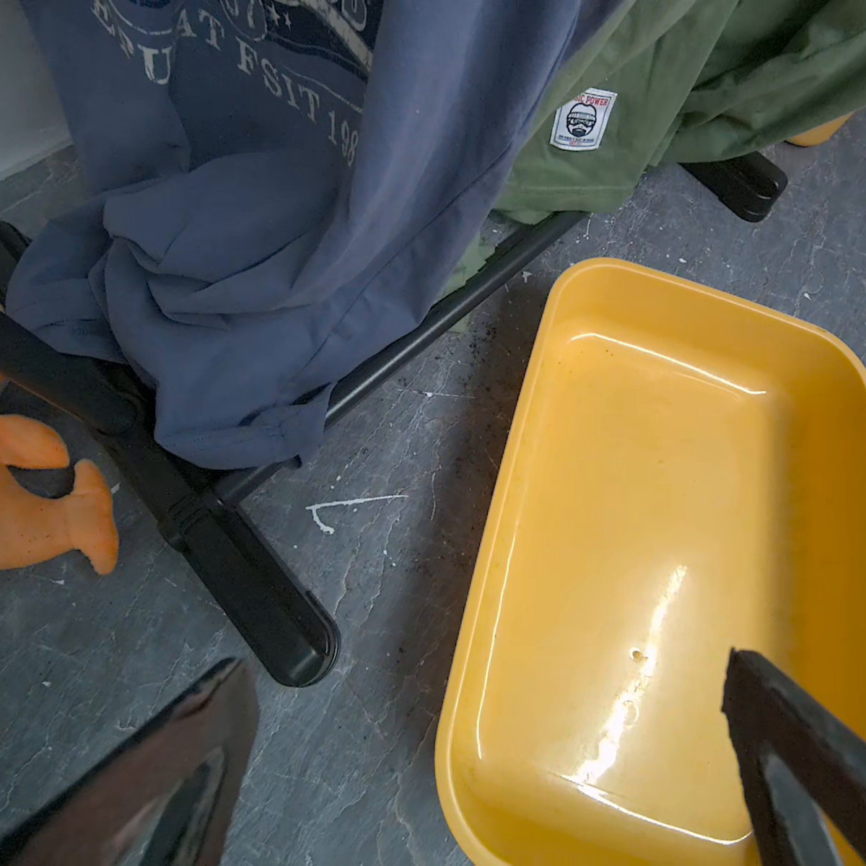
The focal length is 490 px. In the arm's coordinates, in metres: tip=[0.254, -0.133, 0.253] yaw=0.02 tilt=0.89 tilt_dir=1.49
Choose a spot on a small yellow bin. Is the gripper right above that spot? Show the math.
Small yellow bin: at (688, 527)
Where the gripper would land: (451, 661)
Gap right in the image ~ 0.179 m
Gap up in the image ~ 0.080 m
Image right, in the arm's axes = (cos(yaw), sin(yaw)) = (cos(0.02), sin(0.02)) = (1.000, 0.020)
Image up, in the arm's axes = (-sin(yaw), cos(yaw)) = (-0.020, 1.000)
Move = gap right * image right + gap up * image up = 0.179 * (1.000, 0.020) + 0.080 * (-0.020, 1.000) = (0.177, 0.084) m
New position = tip + move = (0.254, -0.133) + (0.177, 0.084) = (0.431, -0.049) m
Distance to move = sqrt(0.177**2 + 0.084**2) = 0.196 m
Lined up (within 0.02 m)? 0.196 >= 0.02, so no
